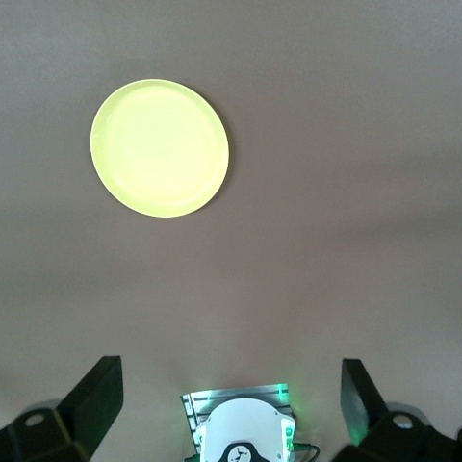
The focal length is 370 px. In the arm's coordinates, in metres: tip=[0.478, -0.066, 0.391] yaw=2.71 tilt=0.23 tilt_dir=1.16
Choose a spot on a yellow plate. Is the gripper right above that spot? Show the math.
Yellow plate: pixel (161, 149)
Going straight down, the gripper lands at: (248, 179)
Gap right in the image ≈ -0.118 m
Gap up in the image ≈ 0.045 m
Image right, in the arm's axes = (cos(yaw), sin(yaw)) = (cos(2.71), sin(2.71)) = (-0.908, 0.418)
Image up, in the arm's axes = (-sin(yaw), cos(yaw)) = (-0.418, -0.908)
Move = gap right × image right + gap up × image up = -0.118 × (-0.908, 0.418) + 0.045 × (-0.418, -0.908) = (0.088, -0.090) m
Target = tip + move = (0.478, -0.066) + (0.088, -0.090) = (0.566, -0.156) m
Distance to move = √(0.088² + (-0.090)²) = 0.126 m
Lined up (within 0.02 m)? 0.126 ≥ 0.02, so no
